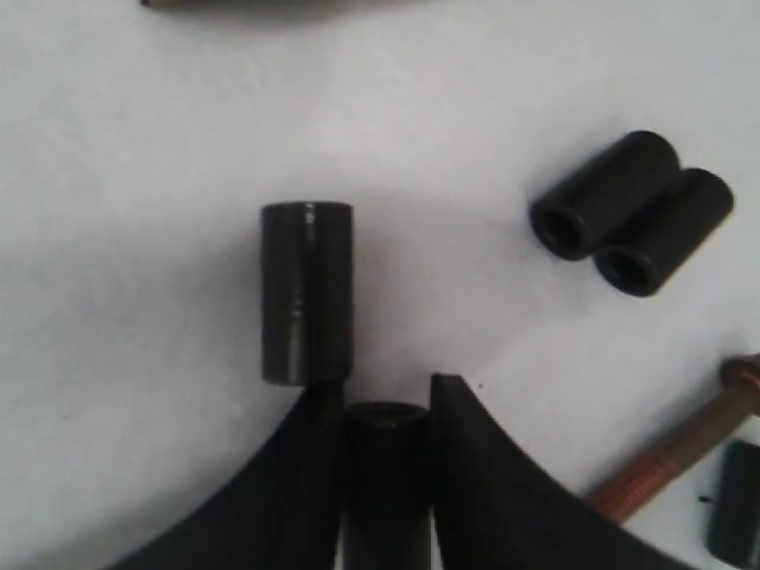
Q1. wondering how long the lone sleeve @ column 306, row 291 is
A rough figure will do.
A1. 33 mm.

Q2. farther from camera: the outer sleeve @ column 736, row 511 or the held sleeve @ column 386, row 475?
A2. The outer sleeve.

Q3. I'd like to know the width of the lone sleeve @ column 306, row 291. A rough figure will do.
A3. 17 mm.

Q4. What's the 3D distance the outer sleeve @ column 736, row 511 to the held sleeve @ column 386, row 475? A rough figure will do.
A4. 111 mm.

